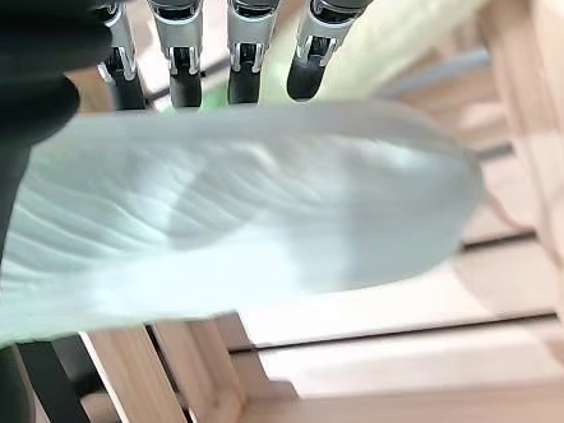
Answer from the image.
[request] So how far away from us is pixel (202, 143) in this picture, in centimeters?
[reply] 9.6 cm
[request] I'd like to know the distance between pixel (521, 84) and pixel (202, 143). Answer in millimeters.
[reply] 355 mm
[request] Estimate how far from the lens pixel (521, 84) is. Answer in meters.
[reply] 0.366 m
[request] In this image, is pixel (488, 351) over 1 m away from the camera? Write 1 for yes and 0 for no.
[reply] 0
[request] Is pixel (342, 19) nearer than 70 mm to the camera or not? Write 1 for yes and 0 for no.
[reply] 0
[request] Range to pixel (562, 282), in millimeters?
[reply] 427 mm
